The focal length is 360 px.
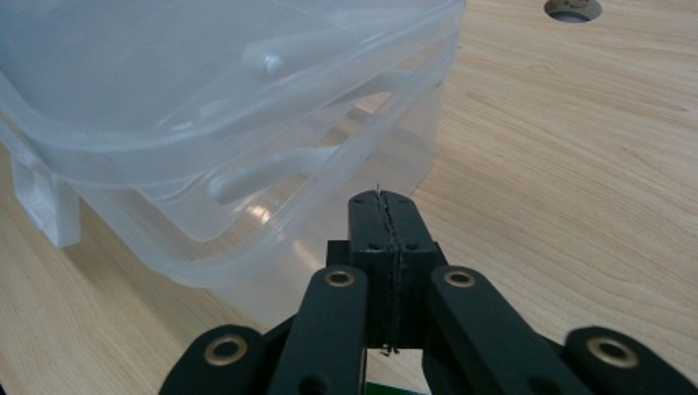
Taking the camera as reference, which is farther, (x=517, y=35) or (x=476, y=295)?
(x=517, y=35)

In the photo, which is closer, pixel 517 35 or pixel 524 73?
pixel 524 73

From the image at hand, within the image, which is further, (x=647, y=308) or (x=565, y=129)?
(x=565, y=129)

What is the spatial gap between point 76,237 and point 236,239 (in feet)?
0.292

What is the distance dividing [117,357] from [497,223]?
0.246 meters

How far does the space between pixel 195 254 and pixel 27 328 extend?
113 millimetres

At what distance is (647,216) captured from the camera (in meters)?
0.217

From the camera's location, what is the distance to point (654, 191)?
0.740 feet

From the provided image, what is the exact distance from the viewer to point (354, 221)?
0.095m

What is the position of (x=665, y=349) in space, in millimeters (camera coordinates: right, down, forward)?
(159, 76, 178)

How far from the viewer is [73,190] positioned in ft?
0.613

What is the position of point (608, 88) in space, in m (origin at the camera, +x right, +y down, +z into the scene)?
(0.205, -0.086, 0.280)

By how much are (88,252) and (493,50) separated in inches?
14.57

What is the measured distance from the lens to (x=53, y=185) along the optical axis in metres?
0.180

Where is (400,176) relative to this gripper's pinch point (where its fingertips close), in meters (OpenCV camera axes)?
(0.027, -0.020, 0.131)

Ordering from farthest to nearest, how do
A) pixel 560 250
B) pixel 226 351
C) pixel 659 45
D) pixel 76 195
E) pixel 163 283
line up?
pixel 659 45, pixel 163 283, pixel 560 250, pixel 76 195, pixel 226 351

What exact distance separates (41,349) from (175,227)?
104 mm

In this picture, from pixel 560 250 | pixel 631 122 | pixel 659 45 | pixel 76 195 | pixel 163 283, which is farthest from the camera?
pixel 659 45

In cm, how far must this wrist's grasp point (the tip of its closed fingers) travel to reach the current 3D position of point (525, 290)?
13.7

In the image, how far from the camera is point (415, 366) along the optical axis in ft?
0.619

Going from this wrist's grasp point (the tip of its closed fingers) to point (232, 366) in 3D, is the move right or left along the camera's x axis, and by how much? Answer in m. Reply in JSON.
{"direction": "left", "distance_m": 0.026}

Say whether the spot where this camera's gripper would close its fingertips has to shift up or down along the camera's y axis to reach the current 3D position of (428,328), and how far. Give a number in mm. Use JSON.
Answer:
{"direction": "down", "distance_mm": 22}

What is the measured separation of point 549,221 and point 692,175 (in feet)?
0.326

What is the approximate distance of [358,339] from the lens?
2.18 inches

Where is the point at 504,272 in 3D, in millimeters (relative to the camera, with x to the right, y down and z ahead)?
(92, 44, 210)

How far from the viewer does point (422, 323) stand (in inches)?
3.23

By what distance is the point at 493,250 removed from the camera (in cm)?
21.8
